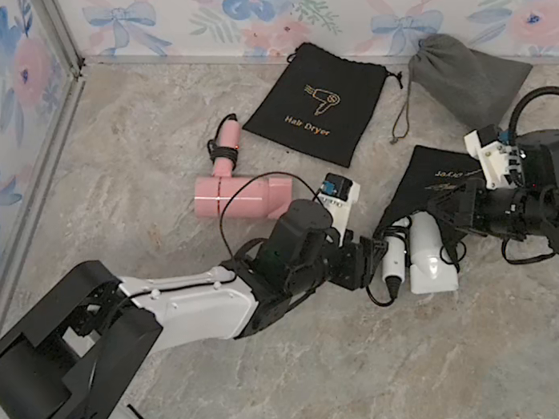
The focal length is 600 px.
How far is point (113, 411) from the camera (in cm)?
48.4
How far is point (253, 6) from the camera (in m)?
1.162
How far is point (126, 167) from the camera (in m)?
1.064
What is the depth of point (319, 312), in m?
0.904
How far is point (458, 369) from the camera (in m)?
0.852
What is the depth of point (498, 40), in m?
1.229
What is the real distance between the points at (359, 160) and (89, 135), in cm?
50.3
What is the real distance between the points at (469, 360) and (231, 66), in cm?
70.3
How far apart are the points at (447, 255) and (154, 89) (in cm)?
65.2
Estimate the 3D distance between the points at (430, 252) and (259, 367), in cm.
29.5
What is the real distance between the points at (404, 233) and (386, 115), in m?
0.283
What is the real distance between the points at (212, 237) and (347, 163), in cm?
26.6
